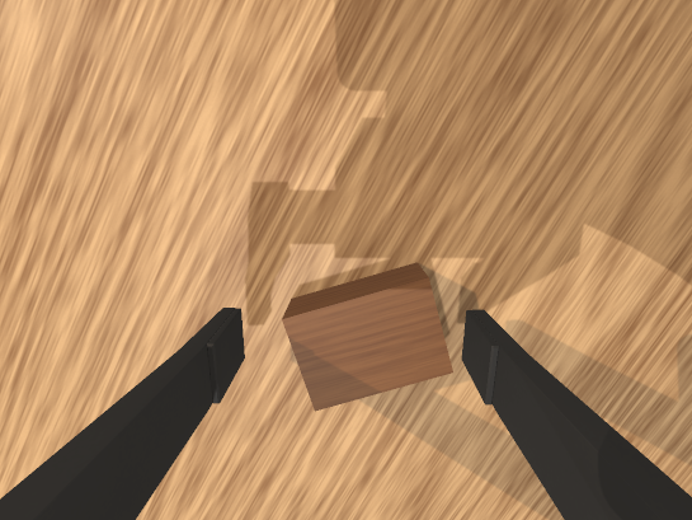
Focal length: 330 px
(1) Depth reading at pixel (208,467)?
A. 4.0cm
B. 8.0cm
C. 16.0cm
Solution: C
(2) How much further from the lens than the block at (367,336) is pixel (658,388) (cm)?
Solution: 2.7cm
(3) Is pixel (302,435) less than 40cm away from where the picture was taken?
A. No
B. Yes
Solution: B
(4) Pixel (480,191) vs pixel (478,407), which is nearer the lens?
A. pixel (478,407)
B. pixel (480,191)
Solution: B
